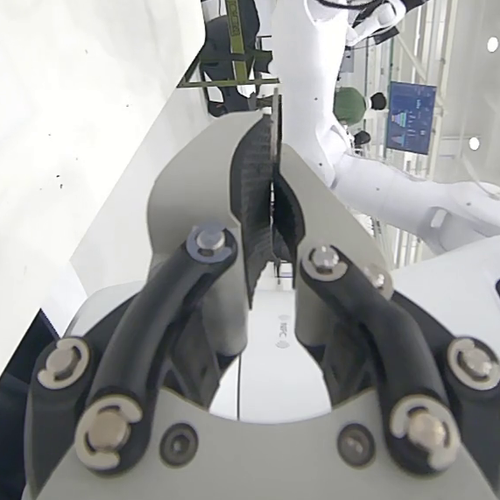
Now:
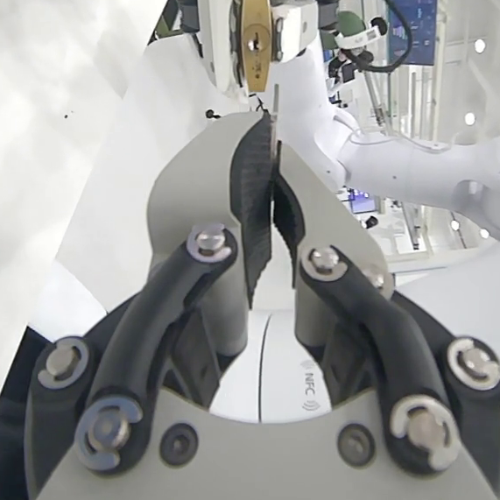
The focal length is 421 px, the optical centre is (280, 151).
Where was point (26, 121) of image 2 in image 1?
[103, 96]
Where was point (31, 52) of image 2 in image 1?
[114, 52]
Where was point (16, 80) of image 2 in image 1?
[102, 66]
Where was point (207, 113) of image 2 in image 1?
hidden
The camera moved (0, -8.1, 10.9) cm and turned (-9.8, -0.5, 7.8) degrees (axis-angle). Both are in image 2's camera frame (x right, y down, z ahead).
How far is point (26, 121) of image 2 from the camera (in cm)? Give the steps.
Same point in image 1: (103, 96)
Lens distortion: small
Corrected for the turn = (103, 96) rotated by (9.8, 0.5, -7.8) degrees = (91, 46)
Shift in y = 46 − 121 = -75 px
Pixels from centre = 46 − 151 = -105 px
Depth = (focal length × move down − pixels from centre × move ahead) ÷ shift = (421 × (-8.1) − (-105) × 10.9) ÷ (-75) = (-3410.1 − (-1144.5)) ÷ (-75) = -2265.6 ÷ (-75) = 30.2 cm
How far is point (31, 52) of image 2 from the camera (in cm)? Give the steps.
Same point in image 1: (114, 52)
Lens distortion: too large to triangulate
Depth by eye ≈ 32.6 cm
